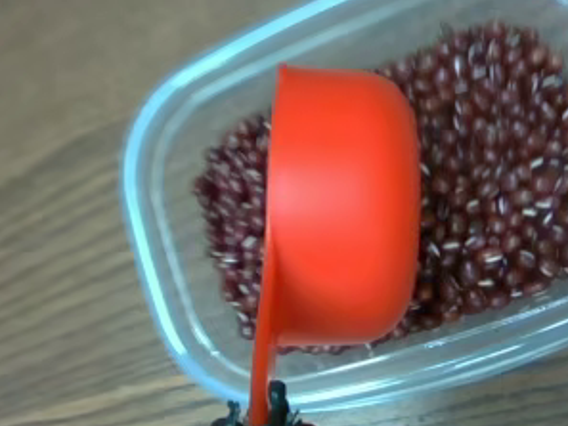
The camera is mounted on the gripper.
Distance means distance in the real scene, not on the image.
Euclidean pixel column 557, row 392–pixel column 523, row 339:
7.8 cm.
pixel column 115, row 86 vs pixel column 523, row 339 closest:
Pixel column 523, row 339.
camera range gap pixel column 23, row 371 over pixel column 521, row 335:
12.7 cm.
